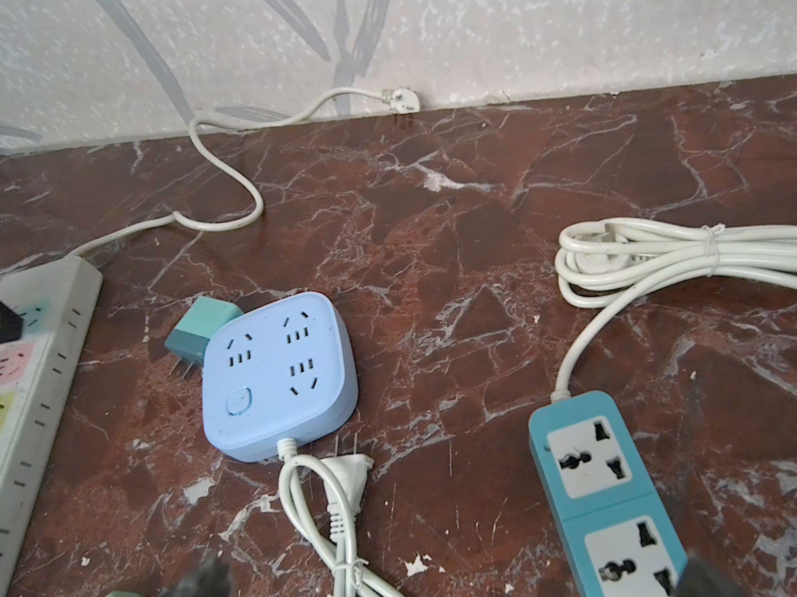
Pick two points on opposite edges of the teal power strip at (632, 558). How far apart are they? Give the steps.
Physical size ≈ 5.1 cm
Edges: (575, 578), (680, 543)
Apparent size = √((680 − 575)² + (578 − 543)²) = 111 px
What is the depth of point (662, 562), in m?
0.20
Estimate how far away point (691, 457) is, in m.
0.25
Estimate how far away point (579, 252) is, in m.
0.30
